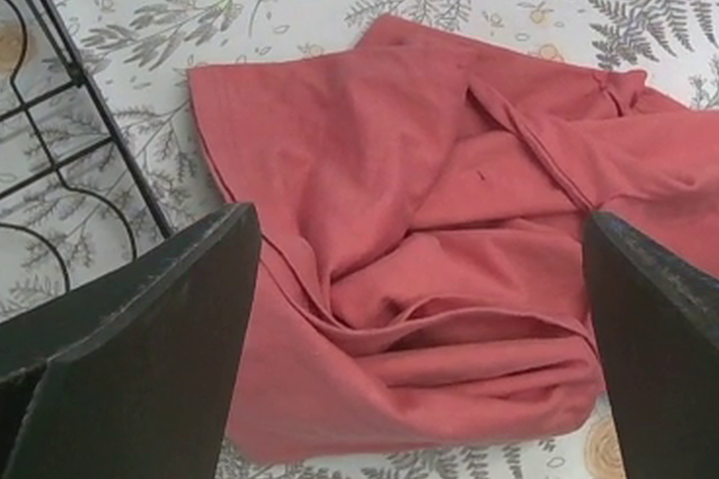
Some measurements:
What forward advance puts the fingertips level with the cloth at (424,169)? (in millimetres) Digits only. 158
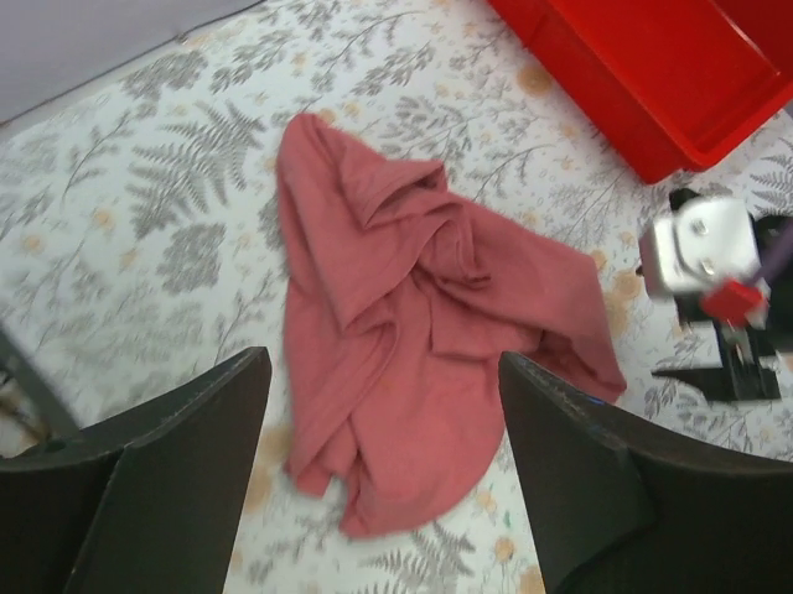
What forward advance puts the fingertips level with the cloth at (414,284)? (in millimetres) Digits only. 191
